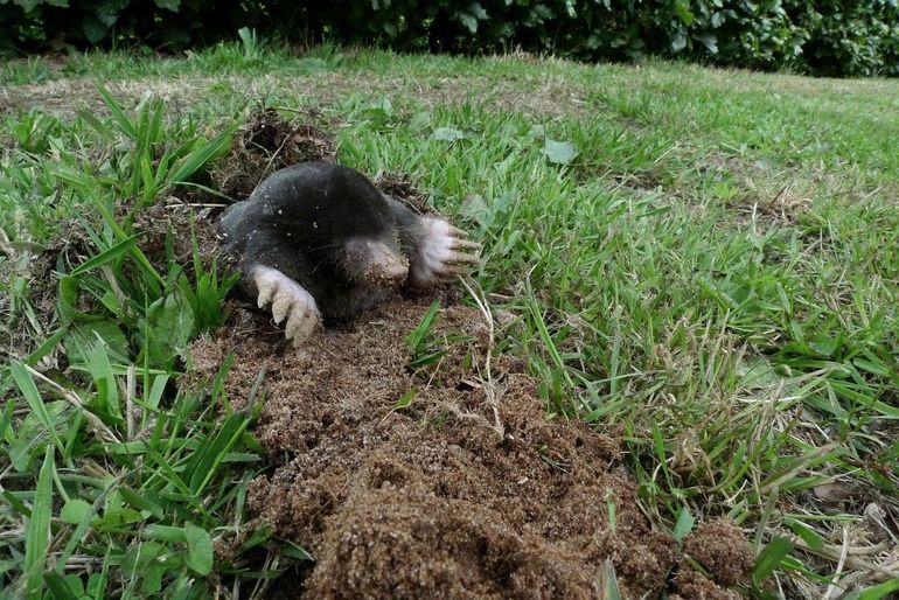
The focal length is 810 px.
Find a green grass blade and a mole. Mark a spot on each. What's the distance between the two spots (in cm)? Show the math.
Green grass blade: at (39, 530), depth ≈ 25.1 cm
Mole: at (335, 246), depth ≈ 36.2 cm
Offset in the image plane ≈ 12.2 cm
Depth offset = 36.2 - 25.1 = 11.1 cm
Straight-line distance = sqrt(offset in the image plane^2 + depth offset^2) = sqrt(12.2^2 + 11.1^2) = 16.5 cm
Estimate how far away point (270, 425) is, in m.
0.29
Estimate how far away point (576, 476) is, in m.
0.29
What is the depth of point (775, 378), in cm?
34.7
